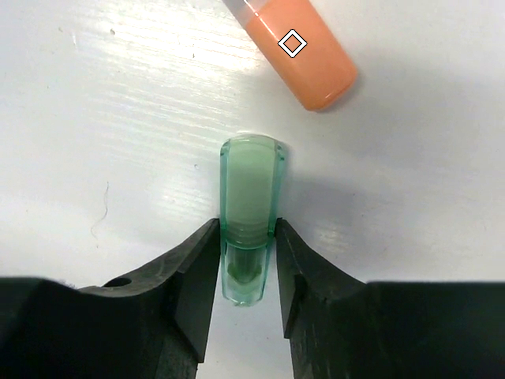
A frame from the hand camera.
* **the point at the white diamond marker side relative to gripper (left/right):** right
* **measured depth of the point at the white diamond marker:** 11 cm
